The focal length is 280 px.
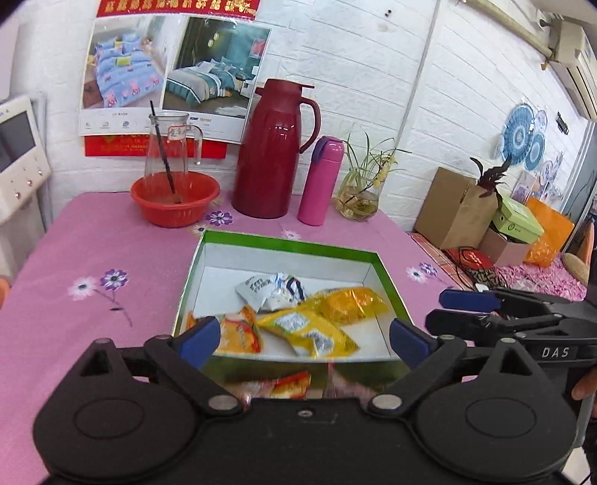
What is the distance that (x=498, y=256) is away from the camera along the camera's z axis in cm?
88.4

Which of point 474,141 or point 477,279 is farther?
point 474,141

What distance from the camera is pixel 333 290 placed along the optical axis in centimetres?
39.1

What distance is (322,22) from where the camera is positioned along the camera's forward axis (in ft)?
1.573

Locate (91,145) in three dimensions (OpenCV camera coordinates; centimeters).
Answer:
(-50.1, -25.9, 46.8)

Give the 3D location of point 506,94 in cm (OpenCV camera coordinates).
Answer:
(78.6, -63.2, 73.3)

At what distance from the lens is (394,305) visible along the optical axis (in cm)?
37.4

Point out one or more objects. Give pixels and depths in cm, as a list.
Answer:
- white snack packet (267, 289): 35.9 cm
- dark red thermos jug (272, 149): 53.9 cm
- orange packet (239, 334): 31.3 cm
- plant (358, 202): 69.2 cm
- pink bottle (321, 181): 57.2 cm
- green-rimmed white box (284, 244): 42.4 cm

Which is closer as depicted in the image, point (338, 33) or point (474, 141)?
point (338, 33)

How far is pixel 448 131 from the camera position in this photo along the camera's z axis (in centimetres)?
77.3

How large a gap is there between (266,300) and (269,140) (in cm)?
34.1

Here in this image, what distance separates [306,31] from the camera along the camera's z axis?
0.487 metres

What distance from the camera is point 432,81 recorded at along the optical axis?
64.5cm

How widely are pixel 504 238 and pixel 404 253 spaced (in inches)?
22.83

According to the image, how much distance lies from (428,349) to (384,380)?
0.230m

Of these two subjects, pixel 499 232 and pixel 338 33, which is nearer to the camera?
pixel 338 33

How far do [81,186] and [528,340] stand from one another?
32.65 inches

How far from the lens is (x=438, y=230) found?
87.2cm
